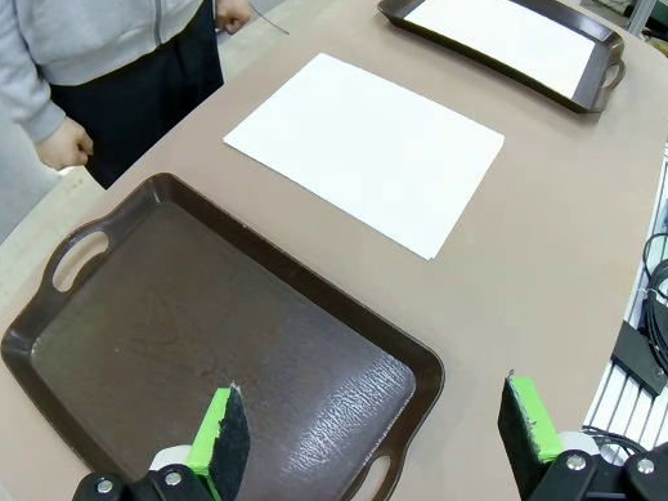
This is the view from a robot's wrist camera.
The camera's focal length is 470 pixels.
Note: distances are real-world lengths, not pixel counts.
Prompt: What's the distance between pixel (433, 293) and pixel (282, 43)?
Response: 44.7 centimeters.

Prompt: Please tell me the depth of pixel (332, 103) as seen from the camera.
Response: 59.9 centimeters.

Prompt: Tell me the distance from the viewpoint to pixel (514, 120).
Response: 59.4 centimeters.

